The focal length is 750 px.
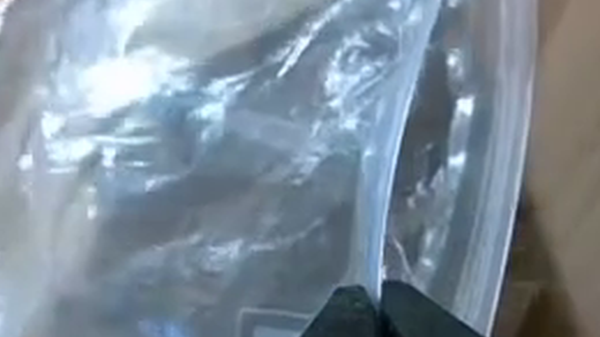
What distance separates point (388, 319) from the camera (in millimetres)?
90

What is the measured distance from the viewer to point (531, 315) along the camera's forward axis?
133mm

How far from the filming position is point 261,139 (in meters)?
0.172

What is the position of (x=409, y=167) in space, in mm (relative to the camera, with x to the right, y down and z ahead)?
(22, 0, 153)

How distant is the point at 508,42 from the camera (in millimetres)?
160

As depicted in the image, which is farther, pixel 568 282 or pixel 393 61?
pixel 393 61

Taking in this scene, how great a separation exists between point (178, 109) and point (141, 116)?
0.011 m

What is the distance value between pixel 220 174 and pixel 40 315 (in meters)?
0.055

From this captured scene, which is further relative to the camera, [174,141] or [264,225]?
[174,141]

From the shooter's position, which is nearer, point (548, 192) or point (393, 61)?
point (548, 192)

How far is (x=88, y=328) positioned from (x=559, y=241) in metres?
0.104

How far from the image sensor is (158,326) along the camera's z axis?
16.3cm

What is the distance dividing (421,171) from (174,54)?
0.263ft

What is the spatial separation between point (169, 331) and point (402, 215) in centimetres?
5.6

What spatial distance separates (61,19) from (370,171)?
0.122 metres

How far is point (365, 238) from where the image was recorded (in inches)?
5.90

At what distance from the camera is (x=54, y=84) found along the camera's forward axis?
0.215m

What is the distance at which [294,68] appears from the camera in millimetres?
178

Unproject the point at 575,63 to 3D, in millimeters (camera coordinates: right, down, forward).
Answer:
(56, -21, 152)

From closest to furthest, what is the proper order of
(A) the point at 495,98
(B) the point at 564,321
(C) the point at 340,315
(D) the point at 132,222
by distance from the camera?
1. (C) the point at 340,315
2. (B) the point at 564,321
3. (A) the point at 495,98
4. (D) the point at 132,222

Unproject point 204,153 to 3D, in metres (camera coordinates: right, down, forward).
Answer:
(-0.023, -0.003, 0.176)

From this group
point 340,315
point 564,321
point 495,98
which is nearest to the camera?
point 340,315

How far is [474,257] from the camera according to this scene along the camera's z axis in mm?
140
